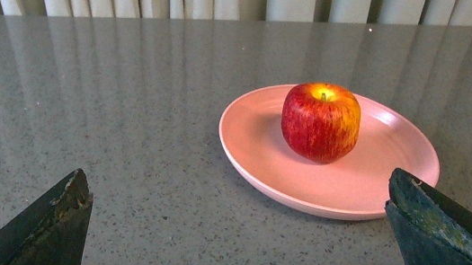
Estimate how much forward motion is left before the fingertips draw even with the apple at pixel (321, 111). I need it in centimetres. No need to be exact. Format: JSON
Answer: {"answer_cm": 18}
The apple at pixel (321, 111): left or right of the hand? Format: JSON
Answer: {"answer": "right"}
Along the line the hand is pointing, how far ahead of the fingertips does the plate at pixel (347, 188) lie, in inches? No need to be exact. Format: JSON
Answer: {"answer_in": 6}
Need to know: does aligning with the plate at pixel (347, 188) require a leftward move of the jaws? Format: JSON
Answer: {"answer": false}
